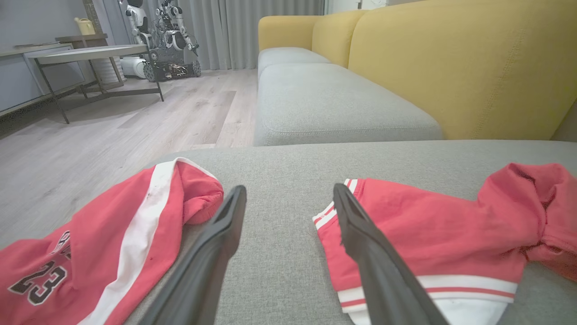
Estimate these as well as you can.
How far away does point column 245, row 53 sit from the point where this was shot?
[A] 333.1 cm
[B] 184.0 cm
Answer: A
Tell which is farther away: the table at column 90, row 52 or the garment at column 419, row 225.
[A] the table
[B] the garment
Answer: A
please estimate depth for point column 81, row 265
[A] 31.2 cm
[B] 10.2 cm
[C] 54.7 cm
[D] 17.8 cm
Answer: D
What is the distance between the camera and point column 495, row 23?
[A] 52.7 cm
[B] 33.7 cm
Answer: A
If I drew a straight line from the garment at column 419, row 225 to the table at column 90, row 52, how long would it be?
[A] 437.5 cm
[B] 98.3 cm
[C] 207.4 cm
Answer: C
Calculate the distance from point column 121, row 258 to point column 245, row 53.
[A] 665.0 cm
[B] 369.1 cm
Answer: B
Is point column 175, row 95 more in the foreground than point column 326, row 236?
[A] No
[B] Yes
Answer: A
